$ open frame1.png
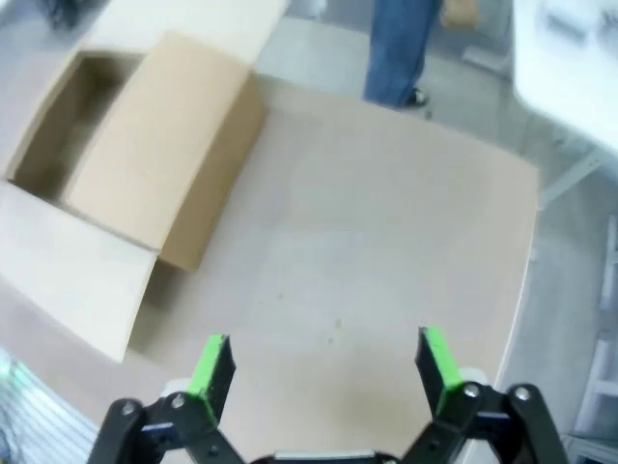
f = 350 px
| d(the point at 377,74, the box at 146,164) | 0.849 m |
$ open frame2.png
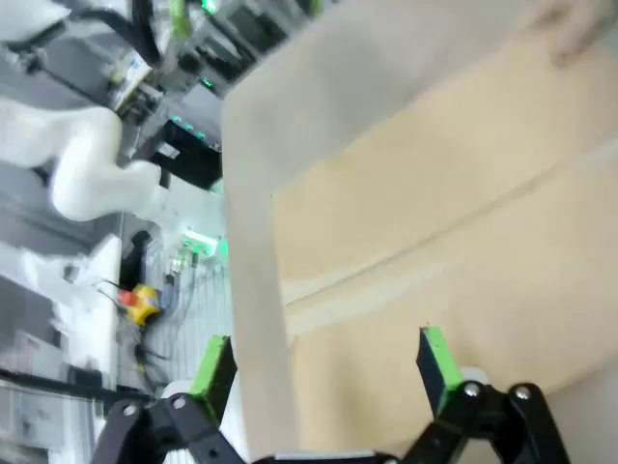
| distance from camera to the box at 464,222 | 0.220 m |
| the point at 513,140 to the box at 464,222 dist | 0.073 m |
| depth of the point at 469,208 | 0.221 m |
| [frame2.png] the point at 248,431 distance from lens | 0.379 m |
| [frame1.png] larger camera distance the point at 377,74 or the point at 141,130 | The point at 377,74 |
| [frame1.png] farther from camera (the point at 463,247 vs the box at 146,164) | The point at 463,247 |
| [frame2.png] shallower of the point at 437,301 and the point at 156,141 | The point at 437,301 |
